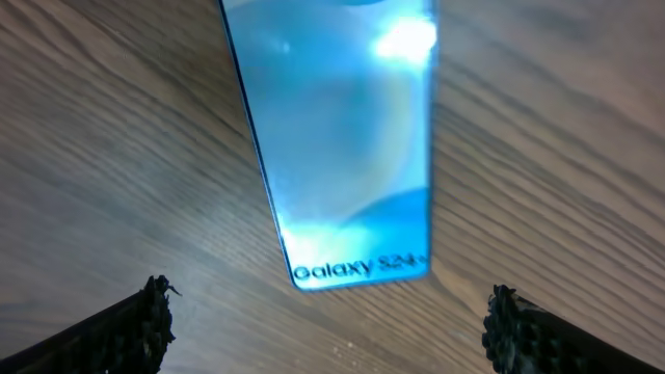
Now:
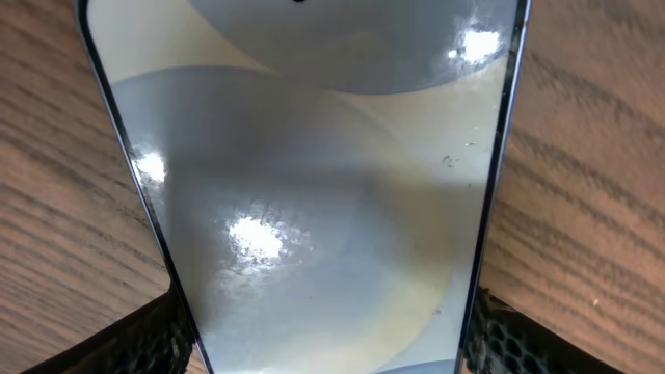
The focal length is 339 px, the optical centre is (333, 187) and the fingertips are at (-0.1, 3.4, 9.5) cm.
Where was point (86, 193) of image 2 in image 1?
[177, 90]
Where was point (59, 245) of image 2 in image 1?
[156, 124]
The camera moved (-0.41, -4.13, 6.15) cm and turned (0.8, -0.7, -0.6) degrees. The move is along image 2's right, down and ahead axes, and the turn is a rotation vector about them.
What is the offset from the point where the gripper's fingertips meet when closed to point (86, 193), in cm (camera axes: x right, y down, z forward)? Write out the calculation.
Same point in image 1: (177, 90)
Lens distortion: small
With the camera's turn undone = (177, 90) rotated by (-0.8, 0.7, 0.6) degrees = (184, 94)
Shift in y = 94 - 193 = -99 px
Pixels from centre = 94 - 187 = -93 px
Depth = (focal length * move down - pixels from centre * move ahead) / shift = (339 * (-4.13) - (-93) * 6.15) / (-99) = (-1400.07 - (-571.95)) / (-99) = -828.12 / (-99) = 8.4 cm
Right of the camera = (x - centre x) * depth / focal length = (86 - 333) * 8.4 / 339 = -6.1 cm
Down from the camera = (y - centre y) * depth / focal length = (193 - 187) * 8.4 / 339 = 0.1 cm
Offset = (right, down, depth) - fingertips = (-6.1, 0.1, 8.4) - (-0.1, 3.4, 9.5) = (-6.0, -3.3, -1.1) cm
If I closed now, would that point be between the fingertips? no
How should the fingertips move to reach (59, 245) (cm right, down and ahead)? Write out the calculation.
Same point in image 1: (156, 124)
Lens distortion: small
With the camera's turn undone = (156, 124) rotated by (-0.8, 0.7, 0.6) degrees = (162, 127)
Shift in y = 127 - 245 = -118 px
Pixels from centre = 127 - 187 = -60 px
Depth = (focal length * move down - pixels from centre * move ahead) / shift = (339 * (-4.13) - (-60) * 6.15) / (-118) = (-1400.07 - (-369)) / (-118) = -1031.07 / (-118) = 8.7 cm
Right of the camera = (x - centre x) * depth / focal length = (59 - 333) * 8.7 / 339 = -7.0 cm
Down from the camera = (y - centre y) * depth / focal length = (245 - 187) * 8.7 / 339 = 1.5 cm
Offset = (right, down, depth) - fingertips = (-7.0, 1.5, 8.7) - (-0.1, 3.4, 9.5) = (-6.9, -1.9, -0.8) cm
If I closed now, would that point be between the fingertips? no
